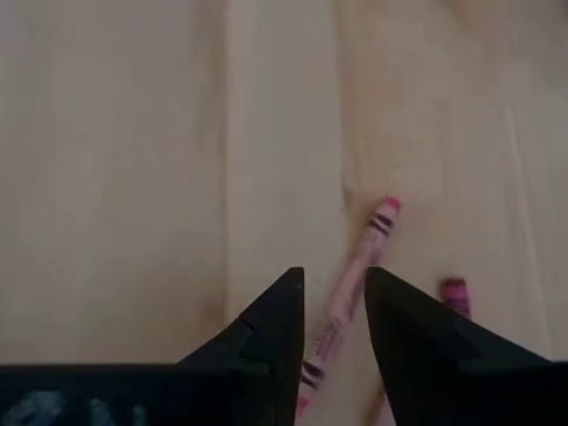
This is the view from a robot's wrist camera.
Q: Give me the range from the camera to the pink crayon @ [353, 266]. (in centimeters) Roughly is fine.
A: About 15cm.
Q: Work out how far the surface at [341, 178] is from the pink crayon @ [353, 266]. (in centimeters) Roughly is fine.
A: About 4cm.
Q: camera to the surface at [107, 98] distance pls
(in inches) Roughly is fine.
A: About 6in.
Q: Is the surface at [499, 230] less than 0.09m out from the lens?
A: No.
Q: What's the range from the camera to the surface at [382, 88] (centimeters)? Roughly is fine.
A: About 17cm.
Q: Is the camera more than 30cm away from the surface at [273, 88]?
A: No.
